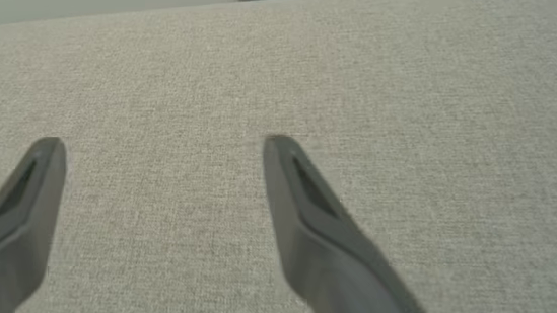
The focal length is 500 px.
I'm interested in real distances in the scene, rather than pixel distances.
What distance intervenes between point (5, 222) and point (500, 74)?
28.5 cm

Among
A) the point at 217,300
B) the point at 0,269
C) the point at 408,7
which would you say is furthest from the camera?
the point at 408,7

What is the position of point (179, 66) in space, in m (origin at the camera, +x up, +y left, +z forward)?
(0.059, 0.064, 0.325)

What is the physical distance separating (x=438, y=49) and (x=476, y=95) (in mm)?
49

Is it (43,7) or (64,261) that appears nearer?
(64,261)

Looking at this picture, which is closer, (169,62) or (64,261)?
(64,261)

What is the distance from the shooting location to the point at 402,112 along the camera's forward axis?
0.28m

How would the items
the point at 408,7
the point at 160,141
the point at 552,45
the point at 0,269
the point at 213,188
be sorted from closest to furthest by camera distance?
the point at 0,269
the point at 213,188
the point at 160,141
the point at 552,45
the point at 408,7

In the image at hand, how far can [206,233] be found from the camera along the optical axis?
0.748 feet

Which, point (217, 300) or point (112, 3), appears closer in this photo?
point (217, 300)

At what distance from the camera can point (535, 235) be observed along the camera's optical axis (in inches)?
9.02

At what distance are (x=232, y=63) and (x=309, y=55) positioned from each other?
4.8cm

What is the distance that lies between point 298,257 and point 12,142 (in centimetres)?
24.4

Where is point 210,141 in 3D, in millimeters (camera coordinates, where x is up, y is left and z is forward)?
(8, 36, 268)

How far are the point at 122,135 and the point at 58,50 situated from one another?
135 millimetres

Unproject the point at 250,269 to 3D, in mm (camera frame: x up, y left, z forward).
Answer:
(-47, 12, 215)

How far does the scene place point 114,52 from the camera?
0.35 m

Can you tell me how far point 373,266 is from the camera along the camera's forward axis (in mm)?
85

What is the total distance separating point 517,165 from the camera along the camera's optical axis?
25.5 cm

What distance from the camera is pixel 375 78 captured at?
30.6cm

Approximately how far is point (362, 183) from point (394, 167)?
18 millimetres

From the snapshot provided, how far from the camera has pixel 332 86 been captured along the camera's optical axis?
0.30m

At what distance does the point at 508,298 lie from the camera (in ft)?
0.69
